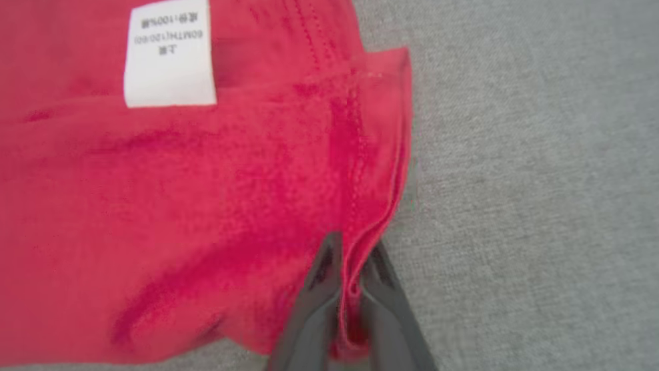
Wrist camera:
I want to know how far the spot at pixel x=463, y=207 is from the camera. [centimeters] 9.7 cm
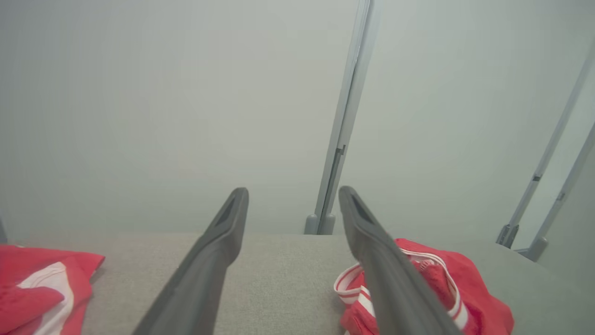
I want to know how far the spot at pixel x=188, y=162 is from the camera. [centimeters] 64.5 cm
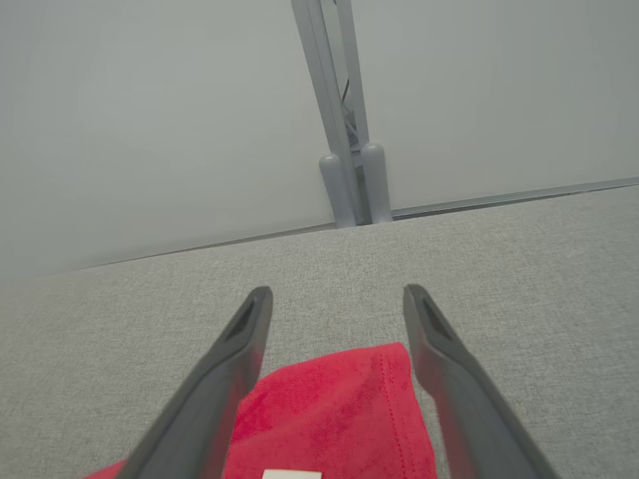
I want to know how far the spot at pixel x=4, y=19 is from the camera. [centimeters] 40.7 cm
